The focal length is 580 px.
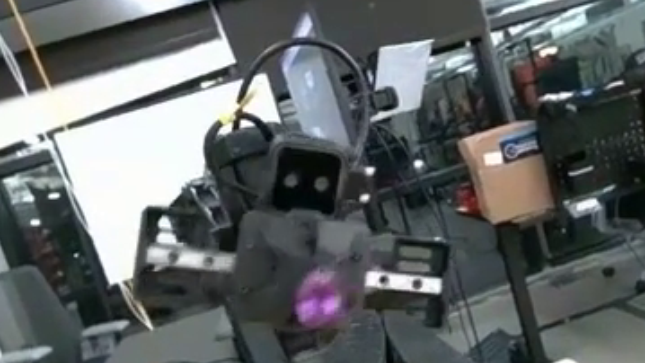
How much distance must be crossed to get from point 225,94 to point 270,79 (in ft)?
0.871

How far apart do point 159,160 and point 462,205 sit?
1622mm

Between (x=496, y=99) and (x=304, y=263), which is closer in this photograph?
(x=304, y=263)

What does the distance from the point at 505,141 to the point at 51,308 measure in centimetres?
226.2

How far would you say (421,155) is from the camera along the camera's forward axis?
3589mm

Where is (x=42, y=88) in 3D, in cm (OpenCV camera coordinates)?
(-157.8, -51.5, 332.6)

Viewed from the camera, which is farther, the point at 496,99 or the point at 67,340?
the point at 496,99

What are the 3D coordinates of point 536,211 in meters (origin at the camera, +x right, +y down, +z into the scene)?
(0.854, 0.120, 2.296)

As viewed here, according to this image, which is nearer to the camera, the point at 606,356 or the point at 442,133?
the point at 606,356

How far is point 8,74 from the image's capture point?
131.22 inches

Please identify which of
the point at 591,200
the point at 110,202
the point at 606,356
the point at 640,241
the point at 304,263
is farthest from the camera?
the point at 640,241

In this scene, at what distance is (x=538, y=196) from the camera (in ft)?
7.499

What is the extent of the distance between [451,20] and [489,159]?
1611 mm

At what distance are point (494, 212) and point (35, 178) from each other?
2.616 meters

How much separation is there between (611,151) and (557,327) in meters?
1.175

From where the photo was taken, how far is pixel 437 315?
0.351 metres

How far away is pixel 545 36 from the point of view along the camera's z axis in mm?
3709

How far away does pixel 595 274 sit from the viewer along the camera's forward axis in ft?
11.676

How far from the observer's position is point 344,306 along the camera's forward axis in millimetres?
309

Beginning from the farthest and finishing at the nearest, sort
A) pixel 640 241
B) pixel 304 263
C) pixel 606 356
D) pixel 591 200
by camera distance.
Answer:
pixel 640 241
pixel 606 356
pixel 591 200
pixel 304 263

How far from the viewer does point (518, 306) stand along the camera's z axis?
265.0 cm

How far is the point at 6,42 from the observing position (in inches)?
128.92

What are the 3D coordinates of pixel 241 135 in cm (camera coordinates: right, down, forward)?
(-5.8, -3.2, 42.2)
